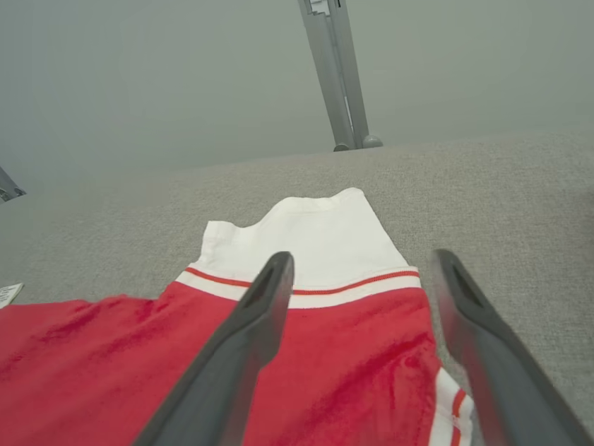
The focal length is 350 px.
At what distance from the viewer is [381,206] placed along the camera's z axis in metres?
0.269

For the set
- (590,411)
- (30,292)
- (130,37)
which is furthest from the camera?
(130,37)

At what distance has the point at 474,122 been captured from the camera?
22.45 inches

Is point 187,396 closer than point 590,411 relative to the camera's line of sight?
Yes

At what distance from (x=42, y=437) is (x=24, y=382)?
5.4 centimetres

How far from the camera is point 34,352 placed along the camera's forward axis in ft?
0.819

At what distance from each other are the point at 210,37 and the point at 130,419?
59.9 centimetres

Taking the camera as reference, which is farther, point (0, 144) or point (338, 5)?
point (0, 144)

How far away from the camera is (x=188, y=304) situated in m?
0.243

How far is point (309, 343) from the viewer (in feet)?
0.629

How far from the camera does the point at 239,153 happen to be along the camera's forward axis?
758mm

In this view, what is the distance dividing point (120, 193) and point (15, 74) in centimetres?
55.7

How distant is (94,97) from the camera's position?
29.80 inches

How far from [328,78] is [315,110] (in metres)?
0.068

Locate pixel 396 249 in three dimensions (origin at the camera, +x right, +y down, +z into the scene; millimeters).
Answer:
(67, 18, 228)

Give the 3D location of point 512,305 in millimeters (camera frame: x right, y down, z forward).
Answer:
(115, 45, 171)

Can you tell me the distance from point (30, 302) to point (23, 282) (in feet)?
0.136

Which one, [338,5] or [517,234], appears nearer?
[517,234]

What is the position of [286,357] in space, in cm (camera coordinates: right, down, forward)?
(-0.5, 7.3, 18.9)

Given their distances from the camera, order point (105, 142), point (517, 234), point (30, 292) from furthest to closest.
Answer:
1. point (105, 142)
2. point (30, 292)
3. point (517, 234)

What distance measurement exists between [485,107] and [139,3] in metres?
0.600

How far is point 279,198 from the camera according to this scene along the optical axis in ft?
1.044

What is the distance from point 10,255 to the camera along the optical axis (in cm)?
39.8
